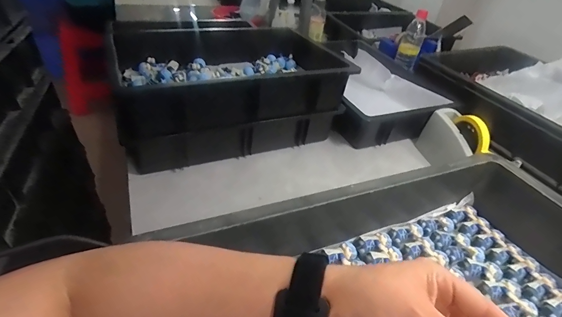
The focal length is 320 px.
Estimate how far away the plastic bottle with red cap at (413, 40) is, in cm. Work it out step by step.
Endpoints: (424, 9), (401, 65)
True size: about 19.2 cm
Size in the image = sqrt((424 - 401)^2 + (65 - 9)^2) = 61 px
Distance = focal length * true size / size in the image = 320 * 19.2 / 61 = 100.7 cm
